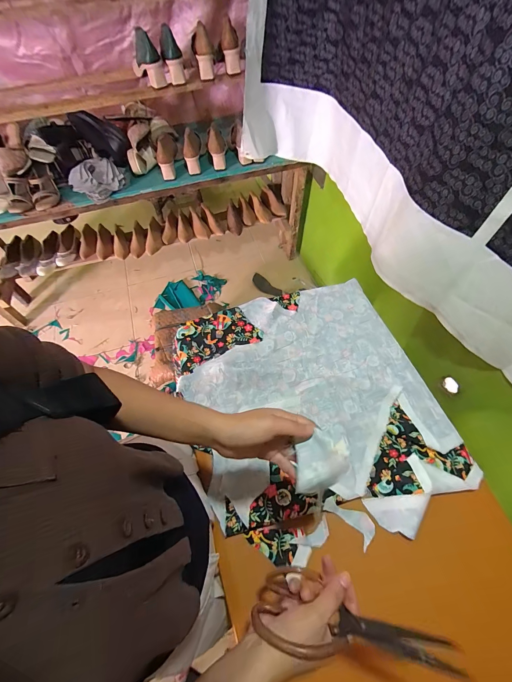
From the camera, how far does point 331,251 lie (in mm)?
1507

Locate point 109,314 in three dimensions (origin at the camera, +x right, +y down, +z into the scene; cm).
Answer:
(-82.3, -15.0, 160.5)

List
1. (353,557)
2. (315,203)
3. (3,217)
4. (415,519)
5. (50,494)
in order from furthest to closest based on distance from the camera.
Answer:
(315,203) > (3,217) > (353,557) > (415,519) > (50,494)

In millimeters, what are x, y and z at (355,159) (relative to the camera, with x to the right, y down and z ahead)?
(330, -603, 947)

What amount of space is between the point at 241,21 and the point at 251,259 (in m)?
0.997

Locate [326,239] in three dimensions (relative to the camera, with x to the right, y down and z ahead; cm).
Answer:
(36.5, -52.7, 148.2)

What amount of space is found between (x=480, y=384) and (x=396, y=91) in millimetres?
777

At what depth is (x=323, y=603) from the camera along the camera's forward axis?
0.285m

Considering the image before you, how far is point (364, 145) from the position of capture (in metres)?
0.885

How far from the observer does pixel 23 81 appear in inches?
40.90

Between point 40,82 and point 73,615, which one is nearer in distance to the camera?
point 73,615

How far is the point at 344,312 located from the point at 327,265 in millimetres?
959

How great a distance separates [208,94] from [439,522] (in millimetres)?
1731

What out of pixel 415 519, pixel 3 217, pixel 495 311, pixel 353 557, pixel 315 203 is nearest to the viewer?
pixel 415 519

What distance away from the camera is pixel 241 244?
175.9 centimetres

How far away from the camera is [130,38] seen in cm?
103.2

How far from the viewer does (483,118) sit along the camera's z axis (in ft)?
1.611

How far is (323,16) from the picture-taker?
84.3 centimetres

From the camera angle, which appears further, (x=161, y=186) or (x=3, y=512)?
(x=161, y=186)

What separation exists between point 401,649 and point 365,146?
109.6cm

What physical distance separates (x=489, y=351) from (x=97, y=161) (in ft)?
4.611

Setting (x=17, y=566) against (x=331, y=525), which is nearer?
(x=17, y=566)

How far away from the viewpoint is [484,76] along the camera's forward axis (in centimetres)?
46.8
